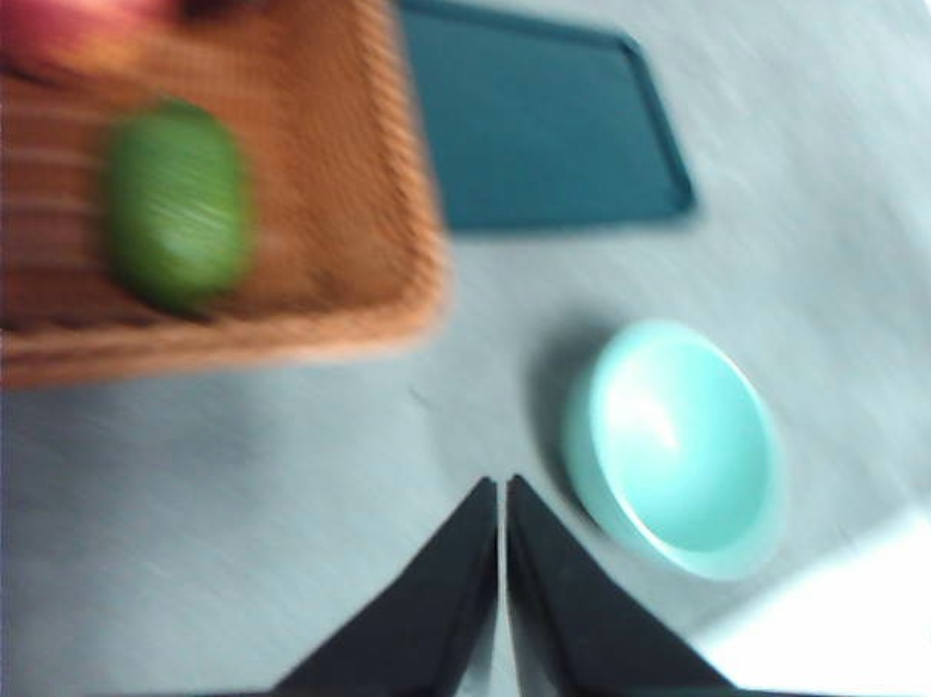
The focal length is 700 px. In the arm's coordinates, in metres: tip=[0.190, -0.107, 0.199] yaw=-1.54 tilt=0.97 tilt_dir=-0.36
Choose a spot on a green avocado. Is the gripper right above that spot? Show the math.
Green avocado: pixel (178, 200)
Where the gripper would land: (268, 619)
Error right in the image ≈ -0.066 m
Error up in the image ≈ 0.126 m
Image right, in the arm's axes = (cos(yaw), sin(yaw)) = (cos(-1.54), sin(-1.54)) = (0.031, -1.000)
Image up, in the arm's axes = (-sin(yaw), cos(yaw)) = (1.000, 0.031)
Move = error right * image right + error up * image up = -0.066 * (0.031, -1.000) + 0.126 * (1.000, 0.031) = (0.124, 0.070) m
Target = tip + move = (0.190, -0.107) + (0.124, 0.070) = (0.314, -0.037) m
Distance to move = sqrt(0.124^2 + 0.070^2) = 0.142 m
Lined up (within 0.02 m)? 0.142 >= 0.02, so no
